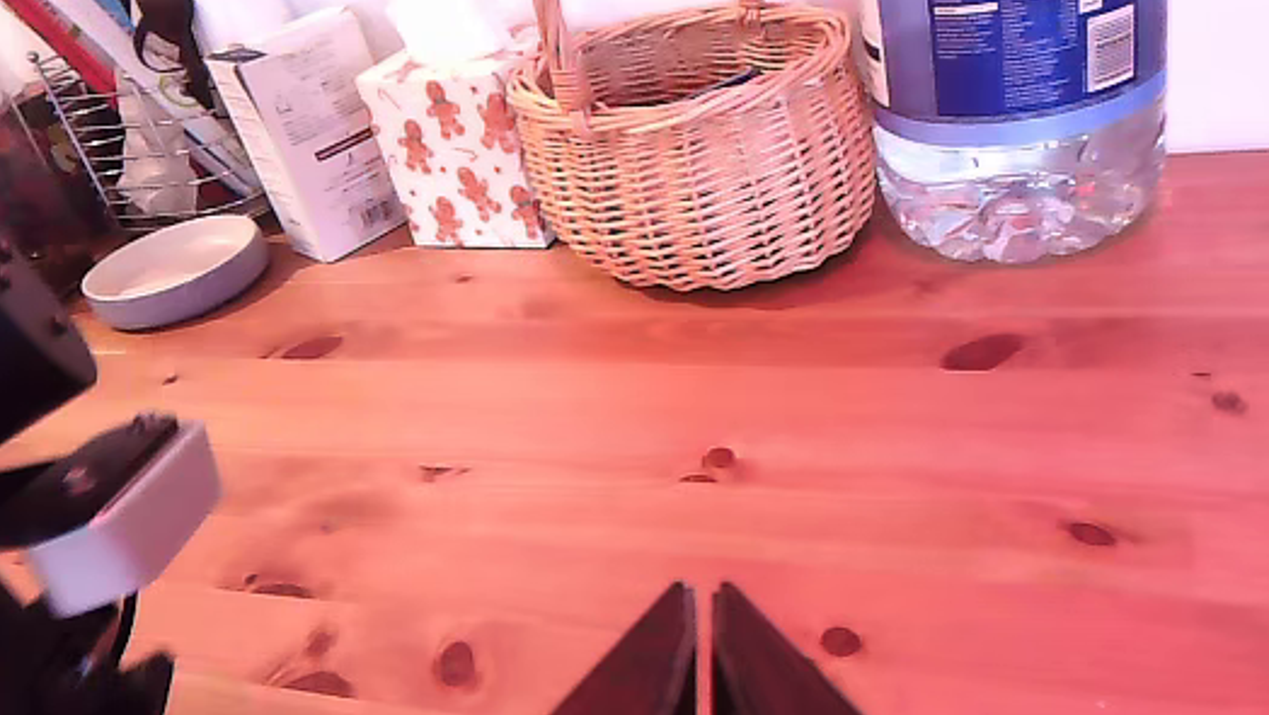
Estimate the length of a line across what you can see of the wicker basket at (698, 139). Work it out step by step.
Actual span ~ 16.4 cm
Edges: (541, 44), (848, 44)
Apparent span = 848 - 541 = 307 px
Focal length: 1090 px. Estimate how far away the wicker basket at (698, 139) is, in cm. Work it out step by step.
Depth = focal length * actual span / apparent span = 1090 * 16.4 / 307 = 58.2 cm
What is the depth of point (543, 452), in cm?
54.4
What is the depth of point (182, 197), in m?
0.864
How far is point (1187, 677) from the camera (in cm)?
36.0
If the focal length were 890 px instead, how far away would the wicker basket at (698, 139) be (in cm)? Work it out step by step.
Depth = focal length * actual span / apparent span = 890 * 16.4 / 307 = 47.5 cm
